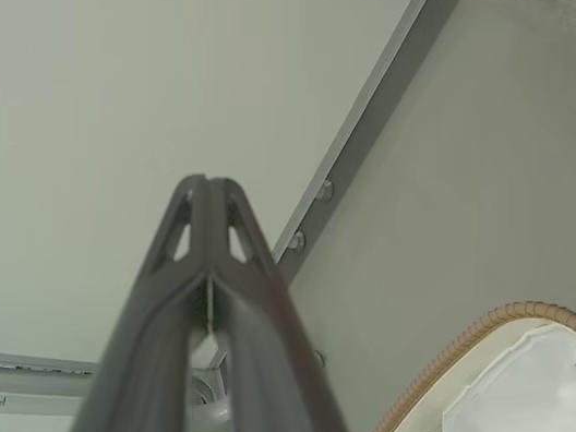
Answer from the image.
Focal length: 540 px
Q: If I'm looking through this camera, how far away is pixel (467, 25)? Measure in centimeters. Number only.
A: 70.0
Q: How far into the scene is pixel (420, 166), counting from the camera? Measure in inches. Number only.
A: 29.0
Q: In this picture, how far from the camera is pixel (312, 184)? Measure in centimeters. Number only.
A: 81.6
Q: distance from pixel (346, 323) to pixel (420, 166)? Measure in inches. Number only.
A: 9.8
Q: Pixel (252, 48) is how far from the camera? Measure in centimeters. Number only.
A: 65.2
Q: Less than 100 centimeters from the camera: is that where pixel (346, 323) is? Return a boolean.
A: true
